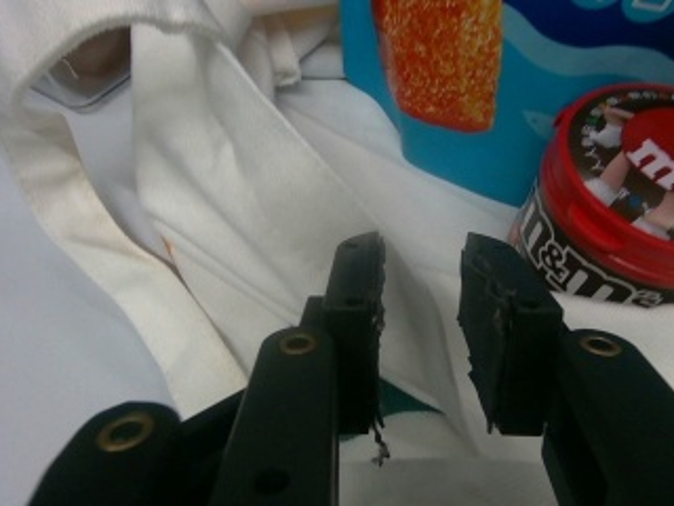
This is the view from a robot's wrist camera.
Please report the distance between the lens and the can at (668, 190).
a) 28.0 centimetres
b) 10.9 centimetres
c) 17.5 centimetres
b)
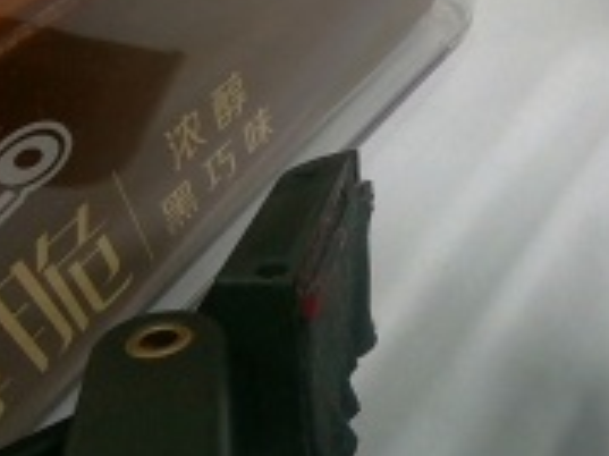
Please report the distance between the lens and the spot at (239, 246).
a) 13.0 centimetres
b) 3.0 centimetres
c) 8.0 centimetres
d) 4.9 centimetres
c)
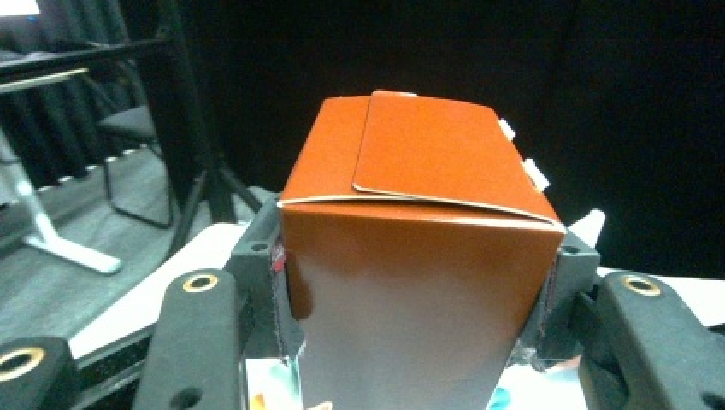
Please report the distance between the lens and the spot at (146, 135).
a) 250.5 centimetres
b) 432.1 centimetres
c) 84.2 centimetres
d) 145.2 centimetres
d)
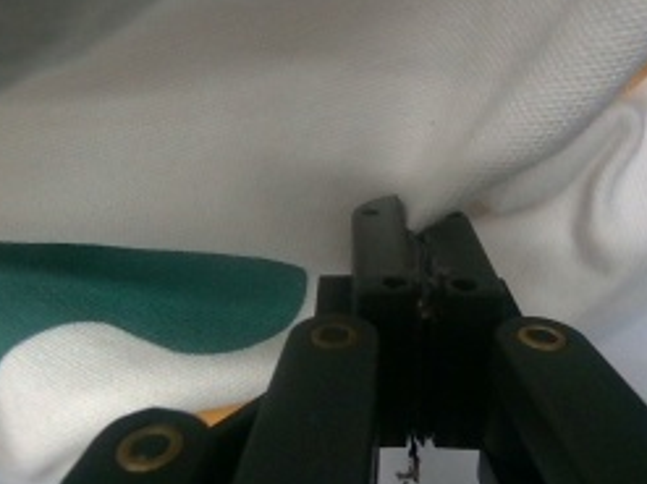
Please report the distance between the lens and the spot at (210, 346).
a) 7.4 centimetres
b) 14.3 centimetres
b)
